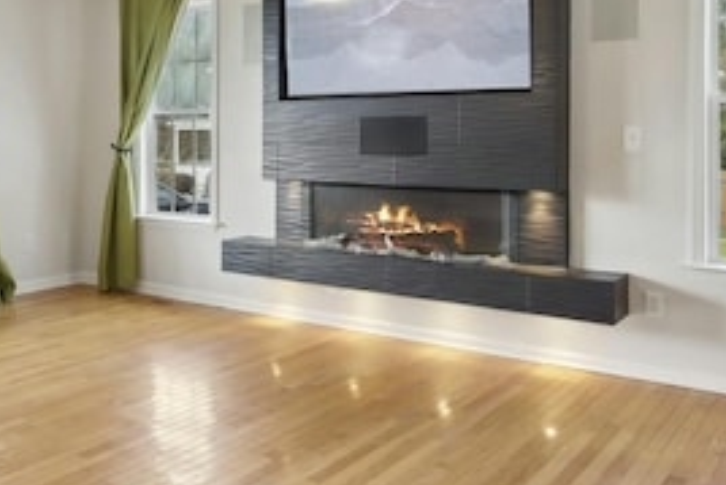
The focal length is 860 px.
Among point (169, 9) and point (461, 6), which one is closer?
point (461, 6)

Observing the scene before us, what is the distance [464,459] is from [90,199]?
4434 mm

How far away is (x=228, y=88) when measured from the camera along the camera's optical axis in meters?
6.24

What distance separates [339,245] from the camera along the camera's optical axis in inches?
226

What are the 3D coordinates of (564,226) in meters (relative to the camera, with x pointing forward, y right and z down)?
(5.09, 1.07, -0.11)

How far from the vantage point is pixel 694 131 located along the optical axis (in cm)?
479

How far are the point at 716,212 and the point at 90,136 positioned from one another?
463 centimetres

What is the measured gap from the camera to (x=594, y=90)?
5.00m

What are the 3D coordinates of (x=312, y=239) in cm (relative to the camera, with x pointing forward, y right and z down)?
(590, -36, -3)

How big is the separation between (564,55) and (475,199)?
989 millimetres

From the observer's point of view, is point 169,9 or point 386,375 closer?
point 386,375

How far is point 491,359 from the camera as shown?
5.32m

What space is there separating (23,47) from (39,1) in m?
0.41

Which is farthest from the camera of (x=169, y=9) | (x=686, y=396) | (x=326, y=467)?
(x=169, y=9)

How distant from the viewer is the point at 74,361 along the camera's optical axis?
4790mm

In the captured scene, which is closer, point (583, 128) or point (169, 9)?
point (583, 128)

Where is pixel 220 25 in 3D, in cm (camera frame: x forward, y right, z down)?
(618, -105, -160)

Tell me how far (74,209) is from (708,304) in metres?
4.72

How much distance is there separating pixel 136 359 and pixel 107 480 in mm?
1727

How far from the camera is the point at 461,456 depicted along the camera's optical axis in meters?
3.76

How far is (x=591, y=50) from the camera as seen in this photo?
4.98m

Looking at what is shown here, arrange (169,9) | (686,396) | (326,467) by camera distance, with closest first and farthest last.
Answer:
(326,467)
(686,396)
(169,9)

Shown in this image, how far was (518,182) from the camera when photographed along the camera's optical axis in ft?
16.7
